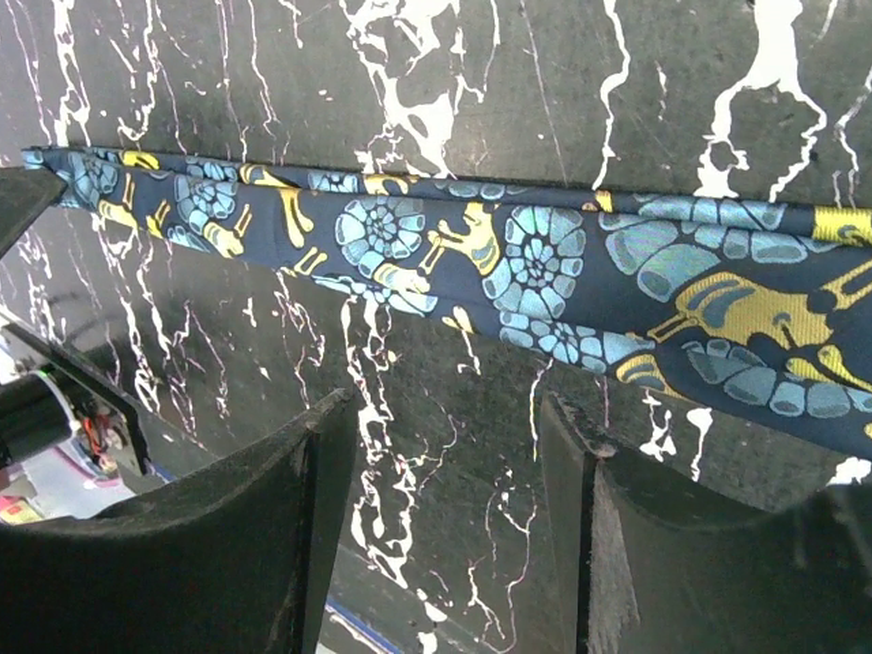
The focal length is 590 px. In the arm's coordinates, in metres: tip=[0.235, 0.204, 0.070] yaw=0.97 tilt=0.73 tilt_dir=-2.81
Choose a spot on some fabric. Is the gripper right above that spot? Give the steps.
Fabric: pixel (846, 323)
Spot straight below the gripper: (546, 326)
Offset right in the picture: about 0.079 m
Offset up in the picture: about 0.023 m
Picture right, in the arm's axes = (cos(yaw), sin(yaw)) = (cos(0.97), sin(0.97)) = (0.565, 0.825)
Picture up, in the arm's axes = (-sin(yaw), cos(yaw)) = (-0.825, 0.565)
Move = offset right * picture right + offset up * picture up = 0.079 * (0.565, 0.825) + 0.023 * (-0.825, 0.565) = (0.026, 0.078) m
New position = tip + move = (0.235, 0.204) + (0.026, 0.078) = (0.261, 0.282) m
Distance to move = sqrt(0.026^2 + 0.078^2) = 0.082 m
Lined up (within 0.02 m)? 0.082 >= 0.02, so no
